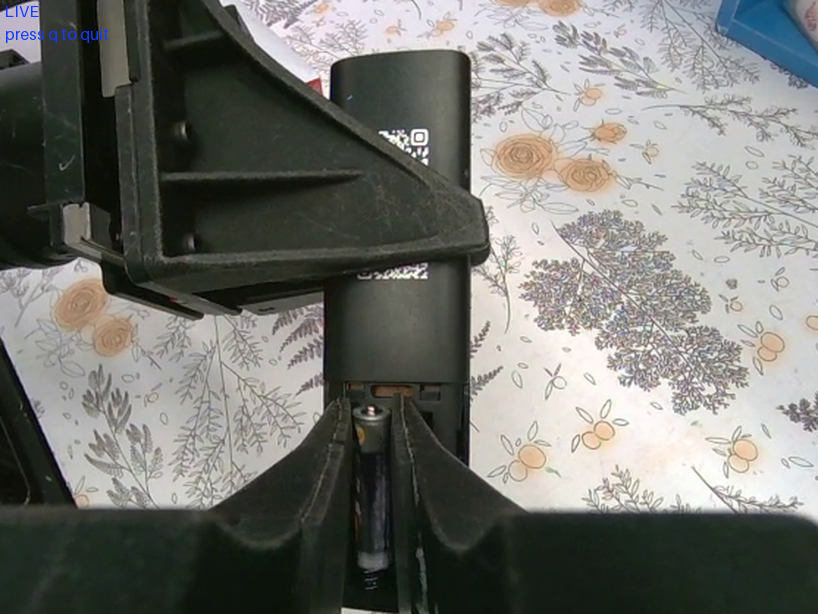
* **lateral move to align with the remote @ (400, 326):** Right: 7 millimetres.
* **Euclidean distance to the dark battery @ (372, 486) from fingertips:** 21 millimetres.
